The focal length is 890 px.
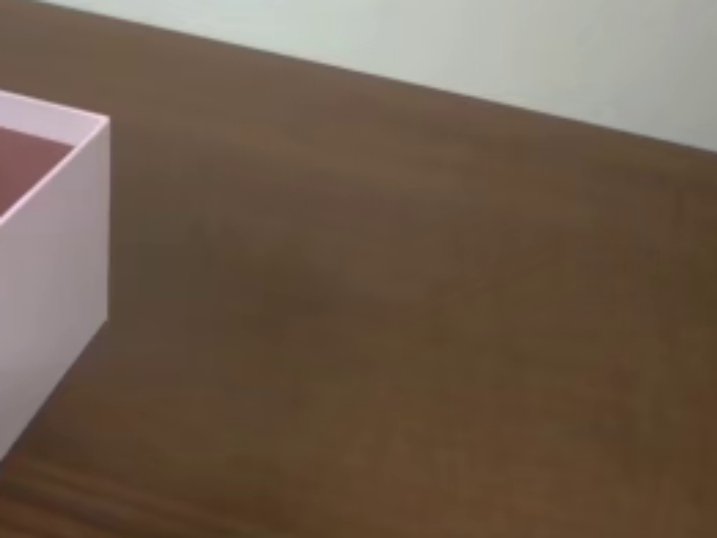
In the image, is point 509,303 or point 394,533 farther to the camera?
point 509,303

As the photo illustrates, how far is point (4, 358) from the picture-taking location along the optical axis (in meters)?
0.286

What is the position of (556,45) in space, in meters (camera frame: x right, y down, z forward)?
(0.133, -0.150, 0.582)

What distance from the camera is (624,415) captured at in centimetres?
37.2

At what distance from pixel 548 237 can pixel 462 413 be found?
0.151 m

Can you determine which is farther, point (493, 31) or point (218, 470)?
point (493, 31)

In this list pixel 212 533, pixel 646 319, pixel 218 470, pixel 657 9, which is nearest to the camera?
pixel 212 533

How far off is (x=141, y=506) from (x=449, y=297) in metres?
0.175

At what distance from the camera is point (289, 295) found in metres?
0.403

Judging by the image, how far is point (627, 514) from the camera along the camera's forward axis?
0.330 m

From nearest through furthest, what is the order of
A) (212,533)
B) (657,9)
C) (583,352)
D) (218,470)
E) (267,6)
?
(212,533) < (218,470) < (583,352) < (657,9) < (267,6)

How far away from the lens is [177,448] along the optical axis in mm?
322

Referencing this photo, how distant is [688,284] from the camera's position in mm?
460

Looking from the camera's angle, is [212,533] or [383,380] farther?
[383,380]

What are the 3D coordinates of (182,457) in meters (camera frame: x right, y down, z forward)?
(-0.061, 0.064, 0.320)

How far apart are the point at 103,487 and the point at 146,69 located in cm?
33.4

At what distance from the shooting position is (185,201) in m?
0.450

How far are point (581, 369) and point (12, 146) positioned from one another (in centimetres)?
25.0

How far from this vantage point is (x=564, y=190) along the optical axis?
52.3cm

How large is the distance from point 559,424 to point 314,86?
1.012ft

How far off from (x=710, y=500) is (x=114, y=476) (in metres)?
0.218

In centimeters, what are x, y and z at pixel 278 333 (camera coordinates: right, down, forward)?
(-3.3, 2.6, 38.1)

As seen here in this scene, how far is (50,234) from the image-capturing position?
11.61 inches
